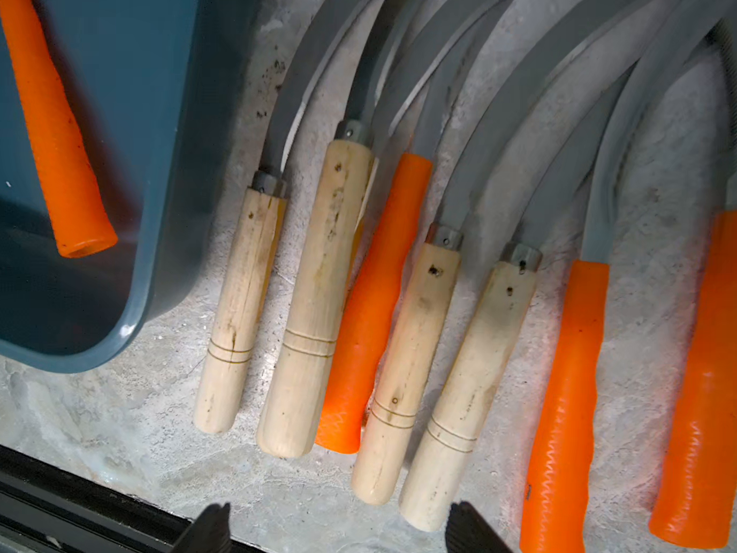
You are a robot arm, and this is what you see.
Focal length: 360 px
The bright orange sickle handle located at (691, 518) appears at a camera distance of 164 millimetres.
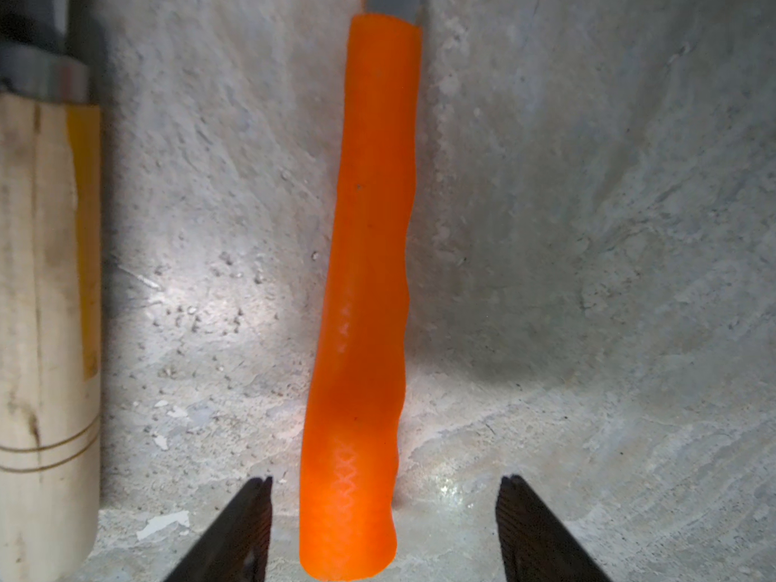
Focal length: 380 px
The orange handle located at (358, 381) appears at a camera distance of 89 millimetres.
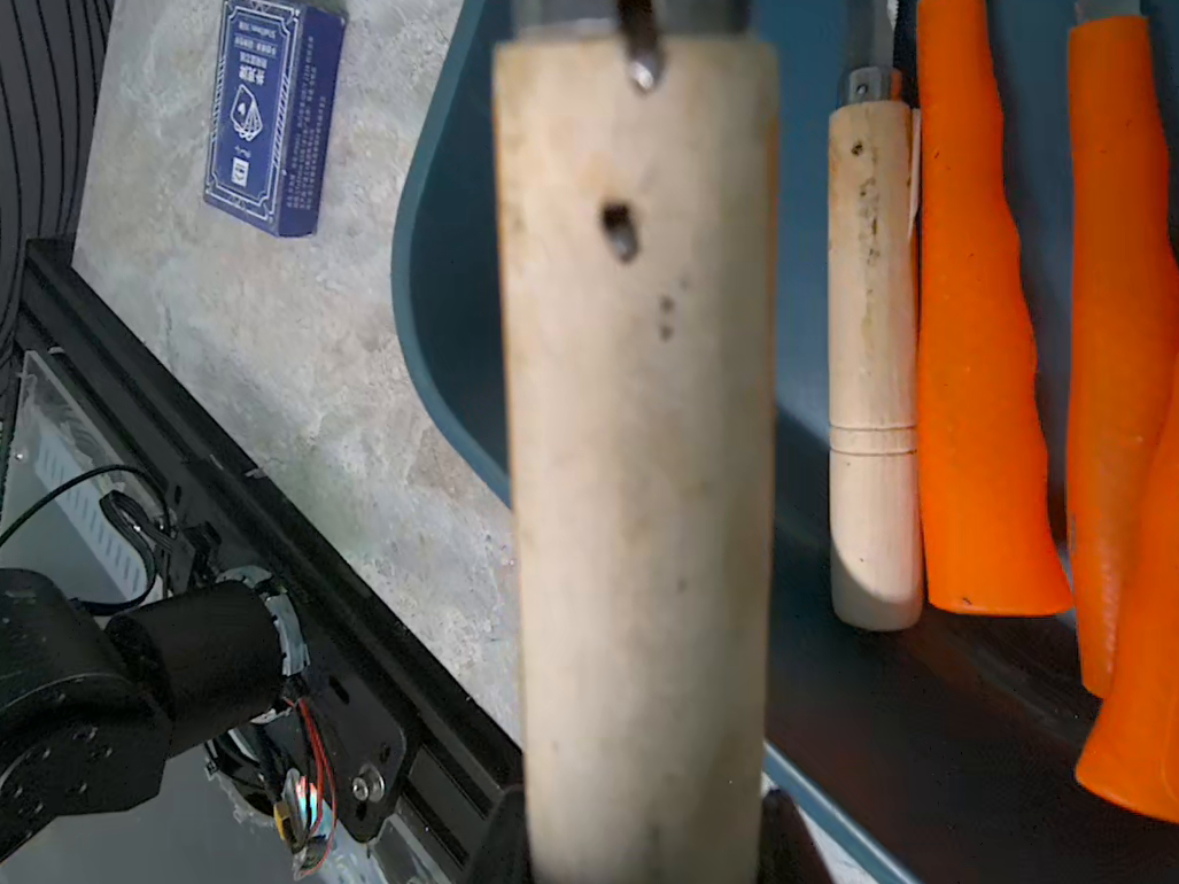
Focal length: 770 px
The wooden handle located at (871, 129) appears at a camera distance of 197 millimetres.
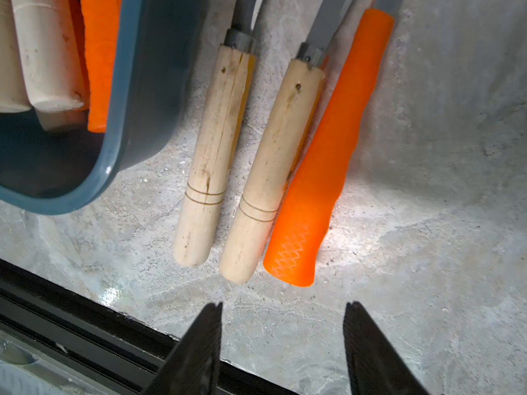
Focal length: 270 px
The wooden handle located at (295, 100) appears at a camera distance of 136 millimetres.
